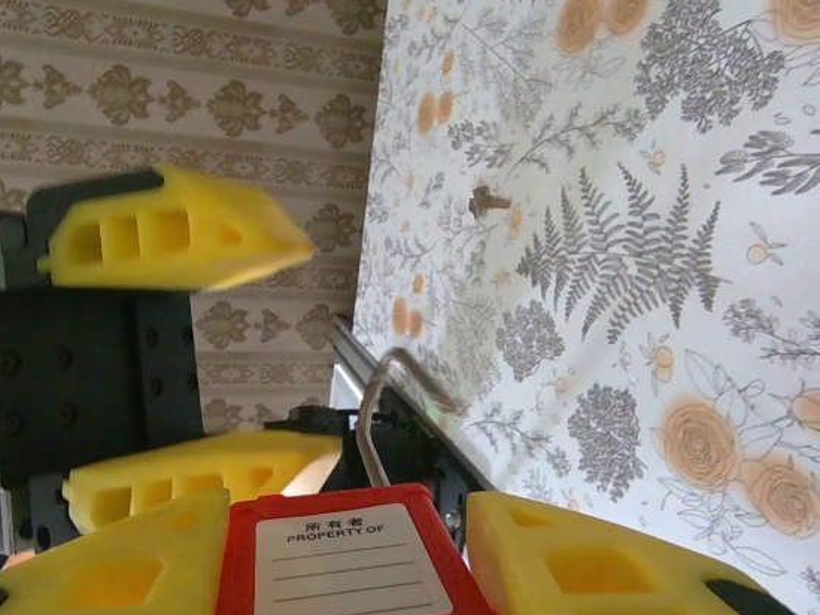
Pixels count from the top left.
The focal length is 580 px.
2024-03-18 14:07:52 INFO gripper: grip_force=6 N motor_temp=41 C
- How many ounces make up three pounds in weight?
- Three pounds is 48 ounces.
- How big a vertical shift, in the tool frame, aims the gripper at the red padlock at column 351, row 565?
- 0.2 centimeters down
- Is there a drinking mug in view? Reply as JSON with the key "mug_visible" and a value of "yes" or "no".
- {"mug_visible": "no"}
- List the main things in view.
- Red padlock, yellow gripper fingers, black robot parts, printed tabletop, wallpaper
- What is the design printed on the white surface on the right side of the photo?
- Flowers, ferns and leafy sprigs
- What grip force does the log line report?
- 6 N
